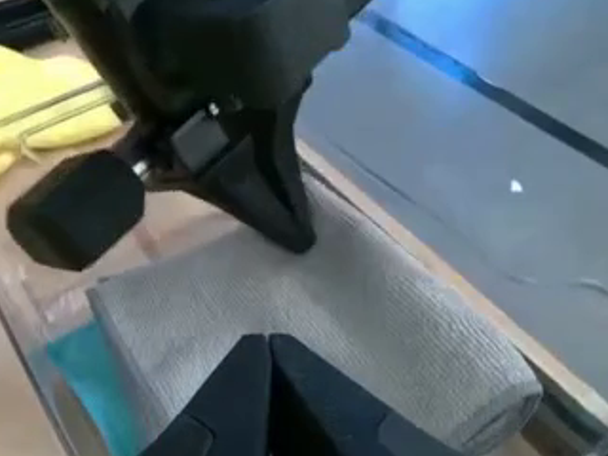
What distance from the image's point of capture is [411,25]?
244.2 cm

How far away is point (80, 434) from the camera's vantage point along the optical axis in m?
0.28

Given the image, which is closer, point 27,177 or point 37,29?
point 27,177

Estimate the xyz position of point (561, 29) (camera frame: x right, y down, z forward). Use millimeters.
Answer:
(912, -713, 2406)

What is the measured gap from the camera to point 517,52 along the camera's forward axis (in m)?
2.29

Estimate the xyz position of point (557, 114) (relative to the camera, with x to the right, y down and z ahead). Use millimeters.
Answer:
(758, -341, 2019)

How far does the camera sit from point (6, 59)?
0.49m

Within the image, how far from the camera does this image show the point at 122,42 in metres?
0.23

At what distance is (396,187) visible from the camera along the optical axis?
177.6cm

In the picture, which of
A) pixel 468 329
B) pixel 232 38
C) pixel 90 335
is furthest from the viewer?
pixel 90 335

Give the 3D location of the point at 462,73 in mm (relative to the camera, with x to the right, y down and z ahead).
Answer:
(521, -518, 2195)

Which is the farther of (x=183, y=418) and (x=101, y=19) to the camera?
(x=101, y=19)

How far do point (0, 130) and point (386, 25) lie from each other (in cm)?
220.1

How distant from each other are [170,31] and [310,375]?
0.17 metres

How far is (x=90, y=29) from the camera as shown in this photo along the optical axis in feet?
0.76

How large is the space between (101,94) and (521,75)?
1961mm

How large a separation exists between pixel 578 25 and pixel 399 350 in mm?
2490

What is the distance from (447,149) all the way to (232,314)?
1.70 metres

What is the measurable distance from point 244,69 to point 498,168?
1.72 meters

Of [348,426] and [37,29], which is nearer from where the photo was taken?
[348,426]

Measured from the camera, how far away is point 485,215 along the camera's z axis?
5.566 ft

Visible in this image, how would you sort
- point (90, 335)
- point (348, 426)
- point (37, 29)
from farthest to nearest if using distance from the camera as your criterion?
point (37, 29) → point (90, 335) → point (348, 426)

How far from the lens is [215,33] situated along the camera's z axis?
0.21 m
